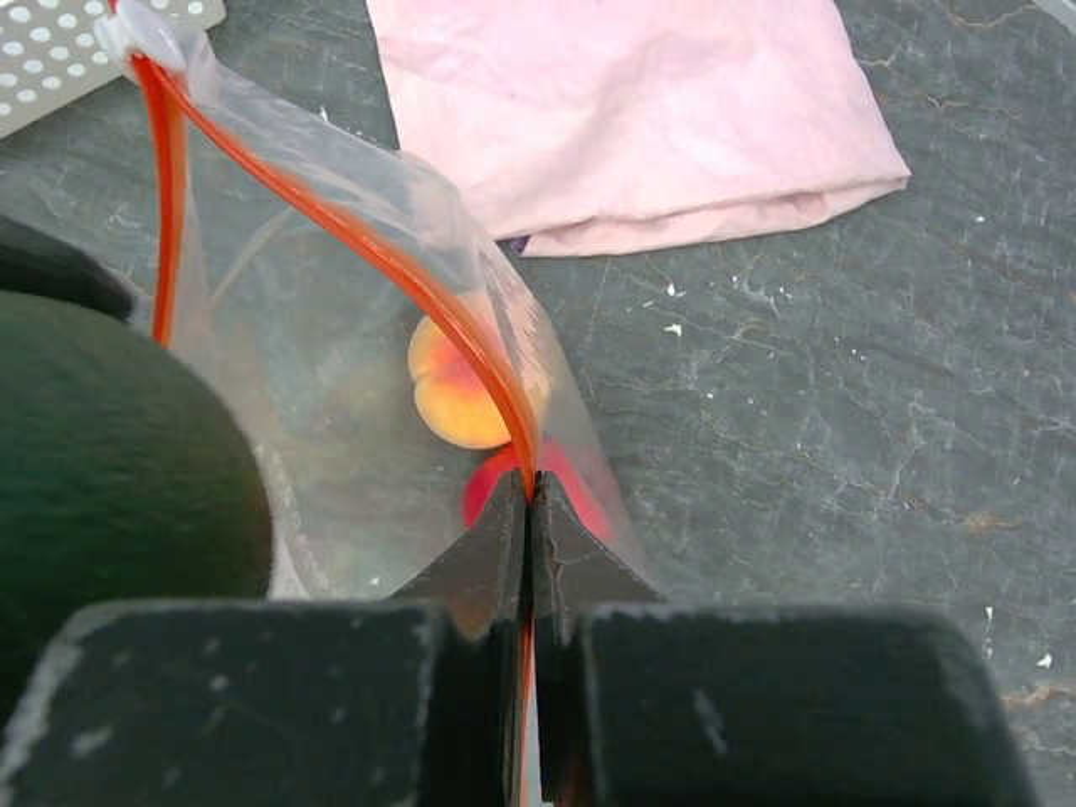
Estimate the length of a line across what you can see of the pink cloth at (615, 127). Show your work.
Actual size ≈ 30.4 cm
Endpoints: (397, 127), (886, 127)
Apparent size = 886 - 397 = 489 px
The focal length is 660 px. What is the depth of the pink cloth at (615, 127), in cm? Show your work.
Depth = focal length * actual size / apparent size = 660 * 30.4 / 489 = 41.0 cm
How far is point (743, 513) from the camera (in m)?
0.398
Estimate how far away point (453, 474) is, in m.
0.382
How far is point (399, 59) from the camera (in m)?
0.392
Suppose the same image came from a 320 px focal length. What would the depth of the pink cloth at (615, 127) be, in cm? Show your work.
Depth = focal length * actual size / apparent size = 320 * 30.4 / 489 = 19.9 cm
